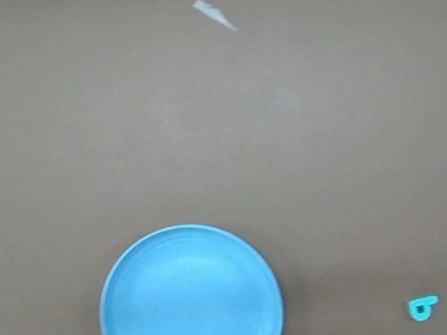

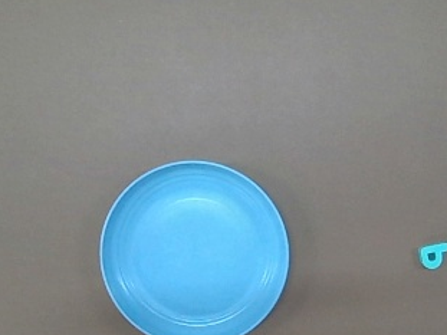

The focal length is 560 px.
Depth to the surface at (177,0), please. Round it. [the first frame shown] ~63 cm
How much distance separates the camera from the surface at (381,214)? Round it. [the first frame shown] ~61 cm
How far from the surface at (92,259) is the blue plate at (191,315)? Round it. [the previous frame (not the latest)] ~13 cm
